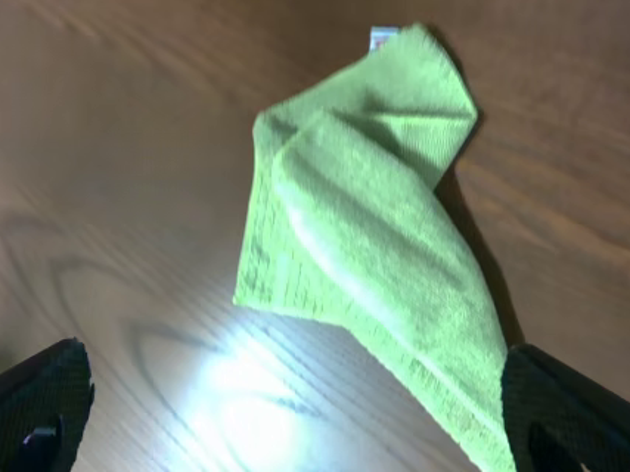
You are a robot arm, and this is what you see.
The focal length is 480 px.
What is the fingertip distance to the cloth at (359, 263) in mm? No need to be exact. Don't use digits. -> Two hundred twenty-one millimetres
